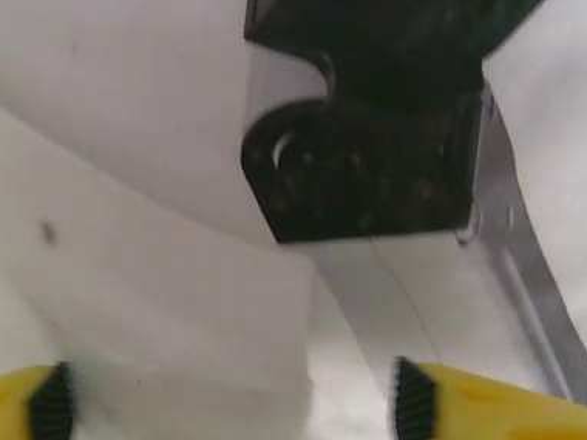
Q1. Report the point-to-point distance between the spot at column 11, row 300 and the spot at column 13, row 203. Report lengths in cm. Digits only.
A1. 1.8

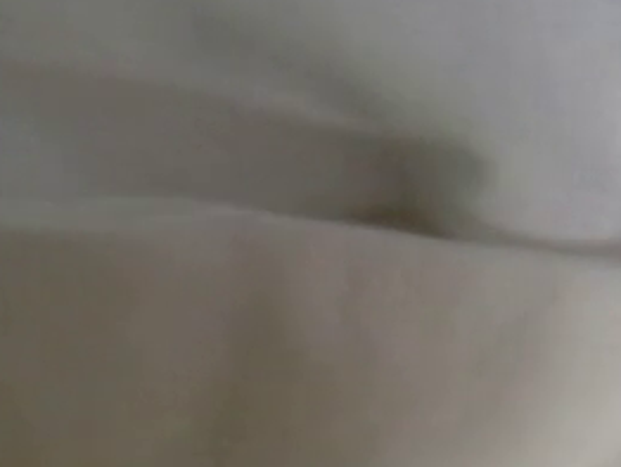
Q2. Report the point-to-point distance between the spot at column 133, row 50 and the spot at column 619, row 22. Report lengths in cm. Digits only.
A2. 5.0

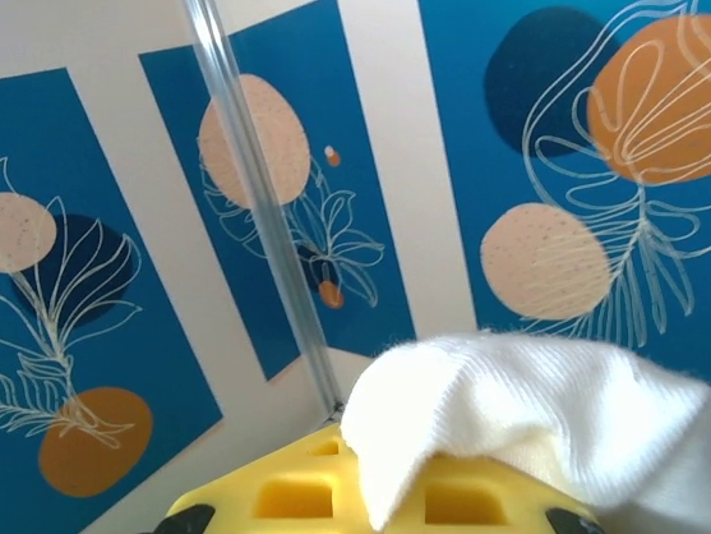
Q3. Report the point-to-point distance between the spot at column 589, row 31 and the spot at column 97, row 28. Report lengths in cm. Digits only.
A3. 65.2

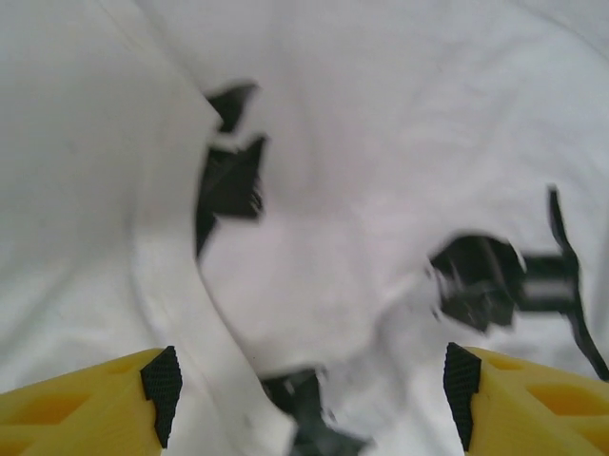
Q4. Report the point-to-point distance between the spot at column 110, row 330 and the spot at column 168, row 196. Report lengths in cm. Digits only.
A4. 7.2

